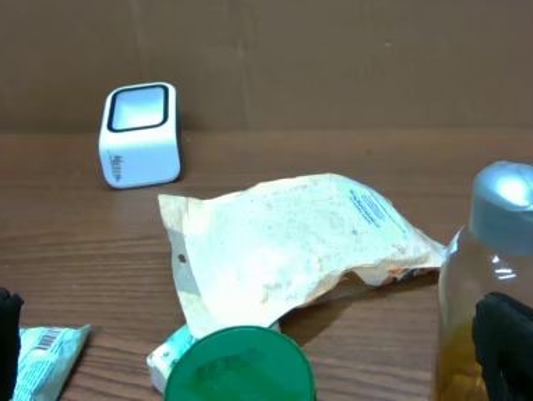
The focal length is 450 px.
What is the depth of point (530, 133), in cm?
55.1
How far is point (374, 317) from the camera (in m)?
0.321
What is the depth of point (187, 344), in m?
0.283
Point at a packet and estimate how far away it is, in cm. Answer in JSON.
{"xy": [272, 241], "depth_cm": 34.0}
